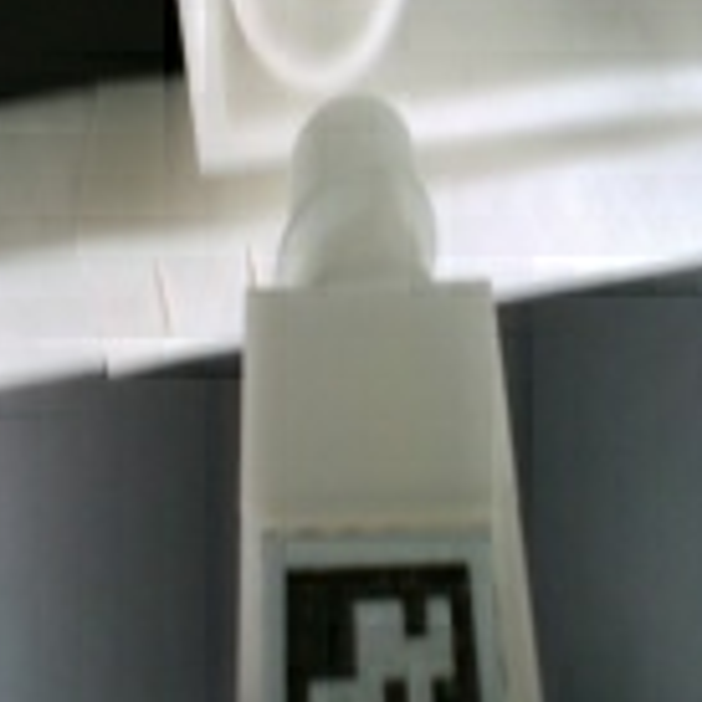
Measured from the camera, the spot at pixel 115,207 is 17.3 cm away.
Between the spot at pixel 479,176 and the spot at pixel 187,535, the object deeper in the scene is the spot at pixel 187,535.
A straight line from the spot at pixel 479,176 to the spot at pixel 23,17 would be 10.2 cm long.
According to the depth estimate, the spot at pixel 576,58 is 16.7 cm from the camera.
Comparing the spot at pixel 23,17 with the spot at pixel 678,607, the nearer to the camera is the spot at pixel 23,17.
